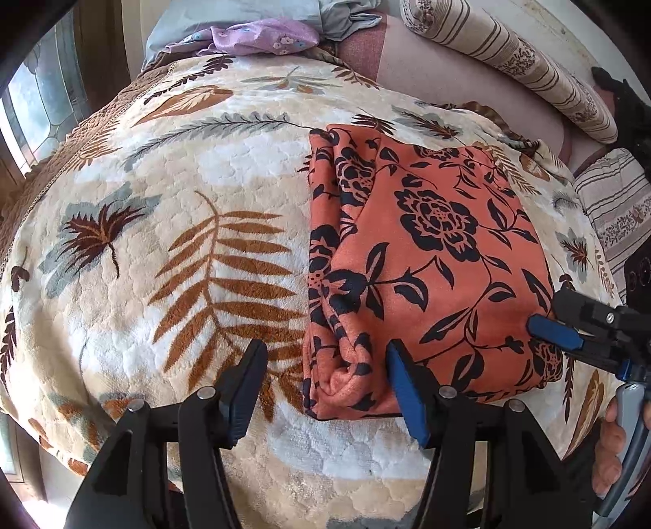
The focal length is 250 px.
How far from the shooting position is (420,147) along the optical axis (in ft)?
0.744

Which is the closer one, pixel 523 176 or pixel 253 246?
pixel 253 246

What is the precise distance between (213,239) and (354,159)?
123mm

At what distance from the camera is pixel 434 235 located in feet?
0.511

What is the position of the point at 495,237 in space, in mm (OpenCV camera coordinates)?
(140, -34, 169)

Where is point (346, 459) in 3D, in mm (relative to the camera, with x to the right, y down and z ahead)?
(13, 110, 123)

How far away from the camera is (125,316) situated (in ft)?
0.433

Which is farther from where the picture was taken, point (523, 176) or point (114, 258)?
point (523, 176)

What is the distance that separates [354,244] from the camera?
0.140 m

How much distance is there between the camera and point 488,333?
0.133 metres

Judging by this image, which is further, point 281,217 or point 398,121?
point 398,121

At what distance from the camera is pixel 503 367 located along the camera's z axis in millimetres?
121

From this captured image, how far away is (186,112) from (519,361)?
1.578 ft

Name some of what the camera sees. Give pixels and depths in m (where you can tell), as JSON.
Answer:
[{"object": "cream leaf-patterned blanket", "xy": [162, 243], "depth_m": 0.164}, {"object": "purple garment", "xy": [260, 36]}]

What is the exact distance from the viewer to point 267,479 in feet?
0.358

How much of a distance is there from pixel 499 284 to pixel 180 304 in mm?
220

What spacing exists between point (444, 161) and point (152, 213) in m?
0.284

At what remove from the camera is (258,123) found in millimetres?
268
